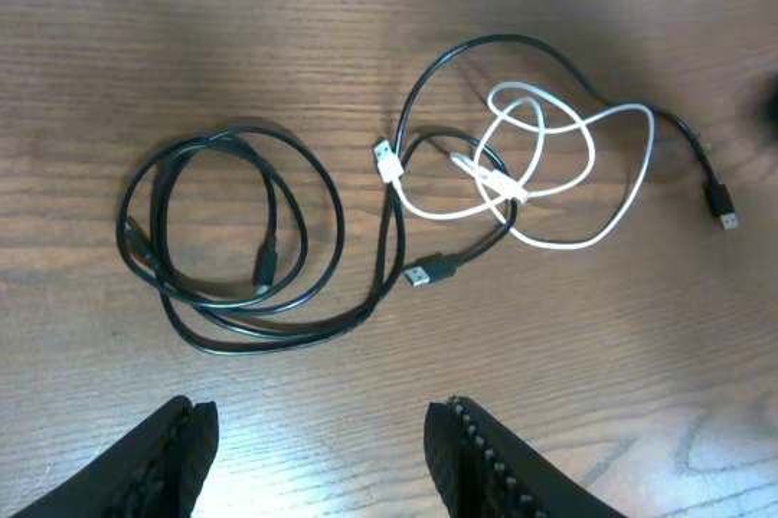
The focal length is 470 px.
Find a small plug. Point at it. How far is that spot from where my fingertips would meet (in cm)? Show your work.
Where the fingertips would meet: at (319, 424), depth ≈ 9.5 cm
Small plug: at (267, 258), depth ≈ 28.1 cm
Forward = object depth - fingertip depth = 28.1 - 9.5 = 18.6 cm
Right of the fingertips ≈ -3.3 cm
Down from the fingertips ≈ -3.4 cm
Straight-line distance = √(forward² + right² + down²) = √(18.6² + (-3.3)² + (-3.4)²) = 19.2 cm
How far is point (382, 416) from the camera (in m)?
0.300
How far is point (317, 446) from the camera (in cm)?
28.5
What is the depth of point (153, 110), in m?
0.277
